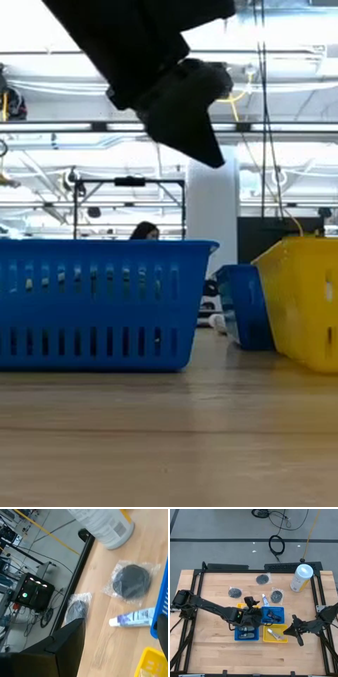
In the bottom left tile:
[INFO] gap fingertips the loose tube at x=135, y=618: 17.1 cm
